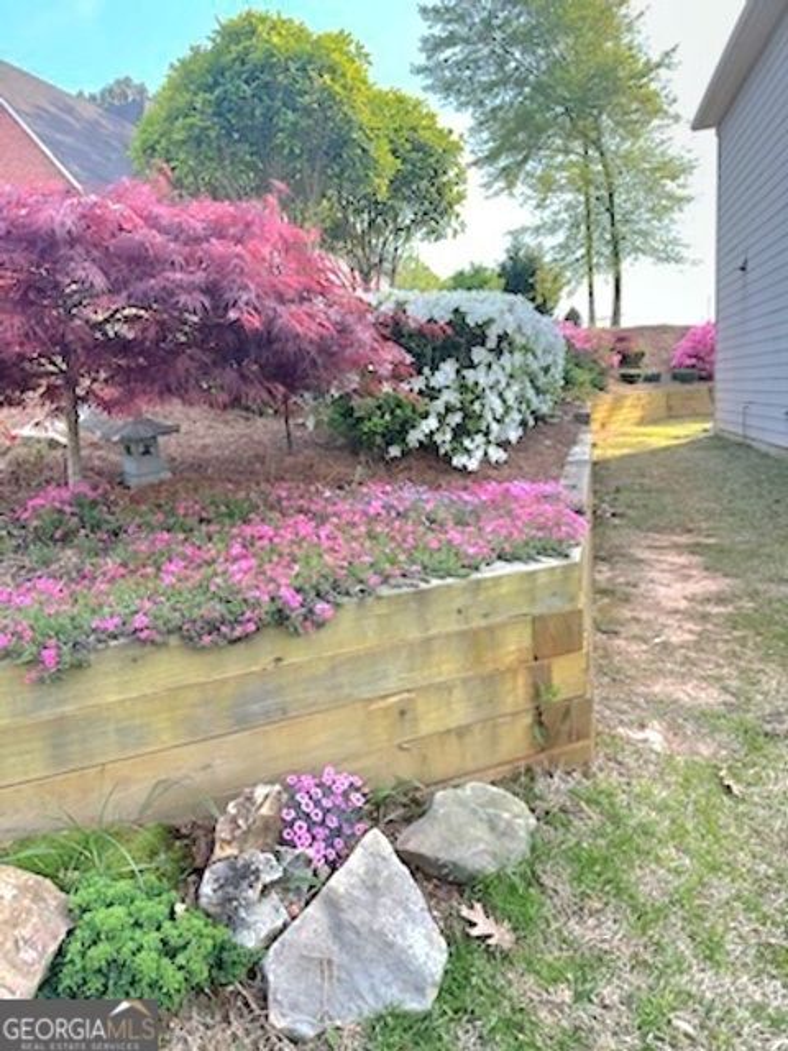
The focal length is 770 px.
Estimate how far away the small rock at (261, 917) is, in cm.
155.5
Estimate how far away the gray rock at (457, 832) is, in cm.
182.8
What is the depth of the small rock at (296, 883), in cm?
166.2
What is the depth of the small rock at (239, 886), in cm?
159.4
